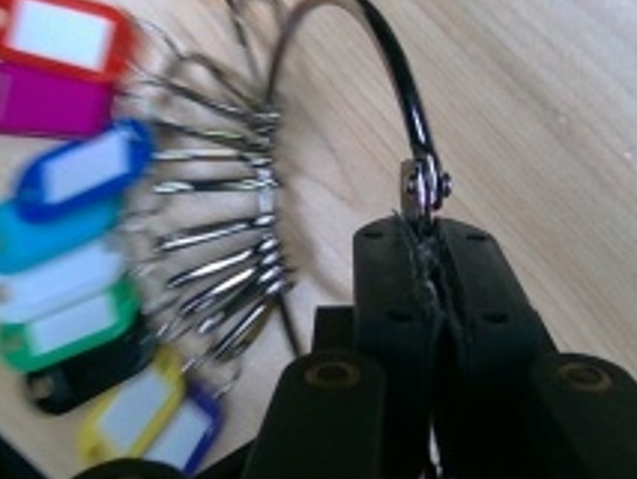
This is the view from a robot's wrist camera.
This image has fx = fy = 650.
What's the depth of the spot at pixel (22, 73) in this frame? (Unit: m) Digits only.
0.187
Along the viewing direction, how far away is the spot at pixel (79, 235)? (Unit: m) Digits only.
0.180
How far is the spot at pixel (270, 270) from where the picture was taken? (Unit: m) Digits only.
0.190
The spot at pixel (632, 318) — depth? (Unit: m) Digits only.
0.177
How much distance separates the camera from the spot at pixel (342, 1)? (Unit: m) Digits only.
0.173
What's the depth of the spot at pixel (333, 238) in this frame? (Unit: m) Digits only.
0.187
